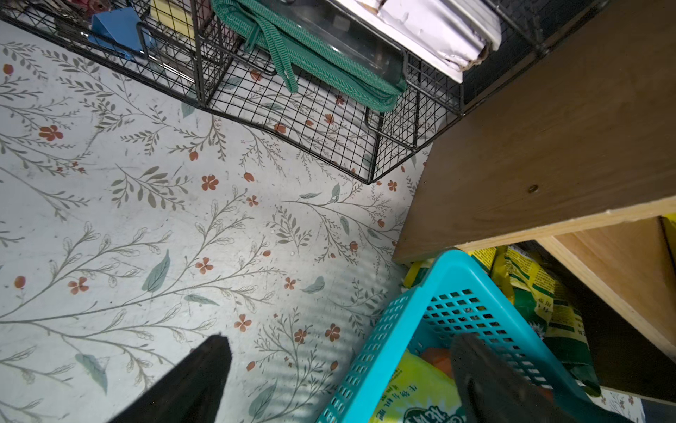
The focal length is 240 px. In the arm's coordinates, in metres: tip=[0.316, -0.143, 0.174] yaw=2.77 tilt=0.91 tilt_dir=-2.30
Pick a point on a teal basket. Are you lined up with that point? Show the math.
Teal basket: pixel (456, 303)
Spot straight below the gripper: (270, 322)
Offset right in the picture ≈ 0.175 m
Offset up in the picture ≈ 0.016 m
Picture right, in the arm's axes = (cos(yaw), sin(yaw)) = (cos(2.77), sin(2.77)) = (-0.932, 0.363)
Picture up, in the arm's axes = (-sin(yaw), cos(yaw)) = (-0.363, -0.932)
Move = offset right × picture right + offset up × picture up = 0.175 × (-0.932, 0.363) + 0.016 × (-0.363, -0.932) = (-0.169, 0.049) m
Target = tip + move = (0.316, -0.143) + (-0.169, 0.049) = (0.147, -0.094) m
Distance to move = √((-0.169)² + 0.049²) = 0.176 m
Lined up (within 0.02 m)? 0.176 ≥ 0.02, so no
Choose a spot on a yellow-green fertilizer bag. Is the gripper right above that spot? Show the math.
Yellow-green fertilizer bag: pixel (421, 397)
Spot straight below the gripper: (270, 322)
Offset right in the picture ≈ 0.111 m
Offset up in the picture ≈ -0.051 m
Picture right, in the arm's axes = (cos(yaw), sin(yaw)) = (cos(2.77), sin(2.77)) = (-0.932, 0.363)
Picture up, in the arm's axes = (-sin(yaw), cos(yaw)) = (-0.363, -0.932)
Move = offset right × picture right + offset up × picture up = 0.111 × (-0.932, 0.363) + (-0.051) × (-0.363, -0.932) = (-0.085, 0.088) m
Target = tip + move = (0.316, -0.143) + (-0.085, 0.088) = (0.231, -0.055) m
Distance to move = √((-0.085)² + 0.088²) = 0.122 m
Lined up (within 0.02 m)? 0.122 ≥ 0.02, so no
